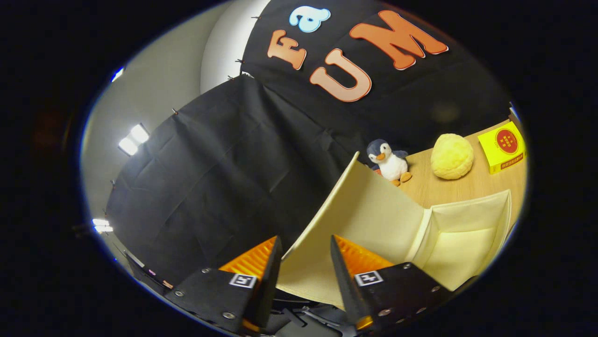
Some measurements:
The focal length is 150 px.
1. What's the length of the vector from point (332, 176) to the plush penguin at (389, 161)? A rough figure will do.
21 in.
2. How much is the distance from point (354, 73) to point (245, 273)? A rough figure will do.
34 in.
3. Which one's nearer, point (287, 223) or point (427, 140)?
Point (427, 140).
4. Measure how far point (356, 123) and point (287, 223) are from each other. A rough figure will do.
32 in.
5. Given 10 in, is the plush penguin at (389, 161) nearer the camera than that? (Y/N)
N.
